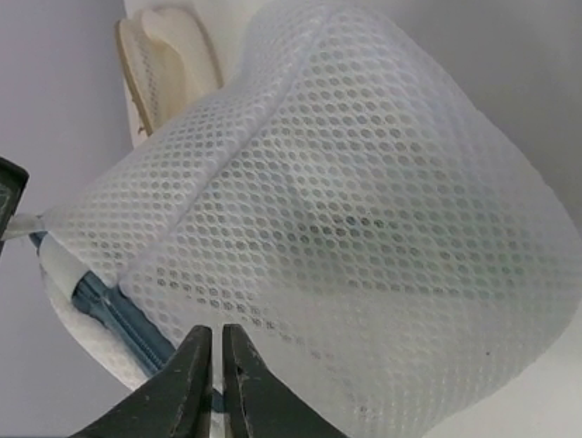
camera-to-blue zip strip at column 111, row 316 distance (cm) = 16.2
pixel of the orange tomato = Orange tomato not found.
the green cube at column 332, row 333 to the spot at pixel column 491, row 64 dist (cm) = Not in frame.
